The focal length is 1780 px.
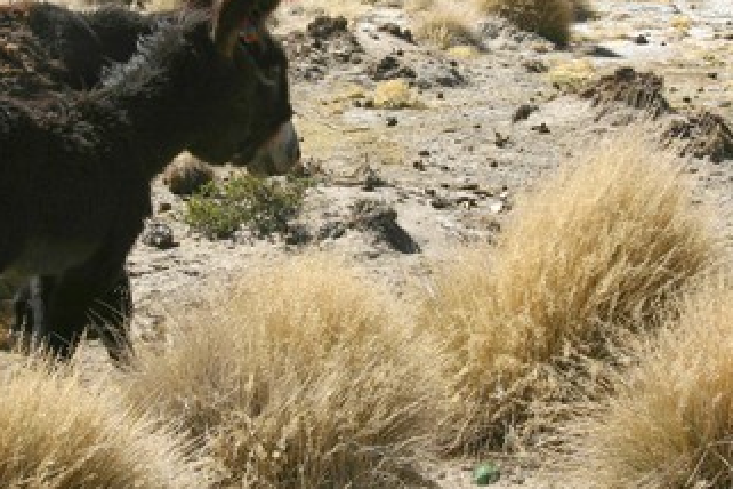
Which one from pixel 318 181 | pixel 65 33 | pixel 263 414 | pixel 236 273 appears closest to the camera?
pixel 263 414

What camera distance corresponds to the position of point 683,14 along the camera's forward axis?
17558 millimetres

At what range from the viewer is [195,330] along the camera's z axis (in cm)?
644

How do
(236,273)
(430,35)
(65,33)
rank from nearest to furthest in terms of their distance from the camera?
(65,33)
(236,273)
(430,35)

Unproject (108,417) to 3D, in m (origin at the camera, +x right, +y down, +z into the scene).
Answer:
(-0.79, 0.53, 5.44)

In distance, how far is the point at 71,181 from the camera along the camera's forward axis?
6096mm

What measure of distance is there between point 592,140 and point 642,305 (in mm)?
4040

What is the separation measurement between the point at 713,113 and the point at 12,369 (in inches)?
315

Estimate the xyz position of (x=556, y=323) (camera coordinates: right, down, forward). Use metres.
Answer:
(0.78, 0.32, 7.40)

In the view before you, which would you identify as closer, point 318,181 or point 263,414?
point 263,414

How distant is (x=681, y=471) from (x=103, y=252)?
2154mm

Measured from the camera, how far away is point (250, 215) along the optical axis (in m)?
9.82

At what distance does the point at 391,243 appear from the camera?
9687 millimetres

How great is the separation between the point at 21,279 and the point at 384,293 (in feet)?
4.85

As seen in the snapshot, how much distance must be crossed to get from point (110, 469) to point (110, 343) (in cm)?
153

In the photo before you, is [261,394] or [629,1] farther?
[629,1]

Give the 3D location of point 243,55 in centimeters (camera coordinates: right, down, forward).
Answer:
(-48, -73, 683)

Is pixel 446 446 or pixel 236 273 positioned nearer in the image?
pixel 446 446

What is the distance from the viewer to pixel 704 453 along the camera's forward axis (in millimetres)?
6174

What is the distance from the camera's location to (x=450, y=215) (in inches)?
413

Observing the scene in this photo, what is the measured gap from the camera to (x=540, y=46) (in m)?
15.7

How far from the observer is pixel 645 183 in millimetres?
7750

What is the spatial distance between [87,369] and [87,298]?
831 mm
